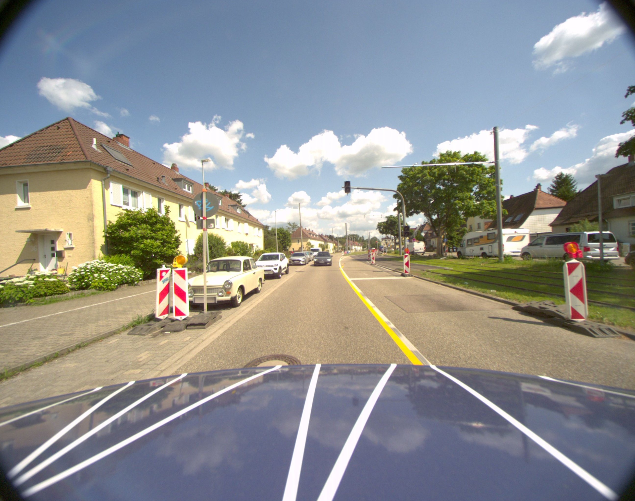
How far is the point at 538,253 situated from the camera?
621 inches

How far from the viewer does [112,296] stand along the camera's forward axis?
8.83 m

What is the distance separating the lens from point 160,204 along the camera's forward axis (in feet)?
53.0

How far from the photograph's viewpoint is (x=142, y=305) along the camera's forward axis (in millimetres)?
7025

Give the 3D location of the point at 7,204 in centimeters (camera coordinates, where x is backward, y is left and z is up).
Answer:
(-1174, 1638, 255)

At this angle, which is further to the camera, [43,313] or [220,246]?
[220,246]

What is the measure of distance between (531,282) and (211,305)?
1260cm

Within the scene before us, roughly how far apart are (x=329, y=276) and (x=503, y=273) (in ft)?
32.9

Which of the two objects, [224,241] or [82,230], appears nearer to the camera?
[82,230]

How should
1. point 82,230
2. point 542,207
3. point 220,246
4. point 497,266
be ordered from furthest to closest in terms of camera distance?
point 542,207 > point 220,246 > point 497,266 > point 82,230

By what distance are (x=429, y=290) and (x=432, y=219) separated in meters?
23.8

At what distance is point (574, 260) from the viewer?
39.7 ft

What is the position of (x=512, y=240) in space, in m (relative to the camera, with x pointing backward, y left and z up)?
(-18.61, -16.16, 1.06)

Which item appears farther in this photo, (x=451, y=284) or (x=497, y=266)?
(x=497, y=266)

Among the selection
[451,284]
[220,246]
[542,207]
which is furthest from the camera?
[542,207]

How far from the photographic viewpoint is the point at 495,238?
1952 centimetres

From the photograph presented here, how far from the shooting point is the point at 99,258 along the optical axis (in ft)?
37.7

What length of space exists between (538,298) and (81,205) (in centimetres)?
1988

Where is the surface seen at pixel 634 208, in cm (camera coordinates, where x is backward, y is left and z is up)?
(-2119, -3001, 426)

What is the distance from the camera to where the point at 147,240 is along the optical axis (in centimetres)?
1212

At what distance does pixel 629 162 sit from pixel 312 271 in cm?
3638

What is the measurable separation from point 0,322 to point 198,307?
17.0 ft

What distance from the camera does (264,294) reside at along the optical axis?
8.82m
